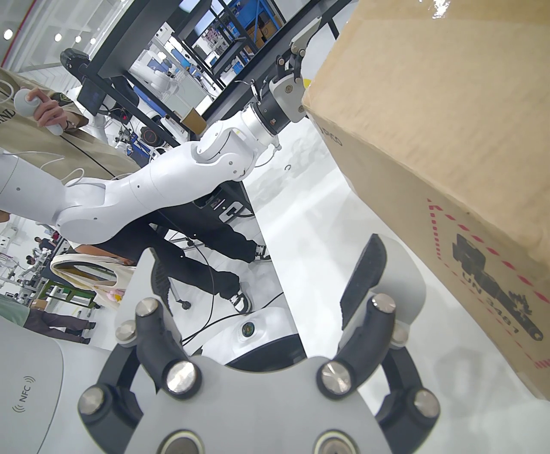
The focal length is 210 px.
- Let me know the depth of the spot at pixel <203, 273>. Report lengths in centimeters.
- It's 105.2 cm away.
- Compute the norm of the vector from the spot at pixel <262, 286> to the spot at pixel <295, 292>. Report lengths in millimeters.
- Estimated: 870 mm.
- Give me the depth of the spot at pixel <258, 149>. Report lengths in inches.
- I'd estimate 15.1 in.
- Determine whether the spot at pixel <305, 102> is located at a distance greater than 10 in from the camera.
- no
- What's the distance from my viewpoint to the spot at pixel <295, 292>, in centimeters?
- Depth: 32.0 cm.
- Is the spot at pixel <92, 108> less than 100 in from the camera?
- yes
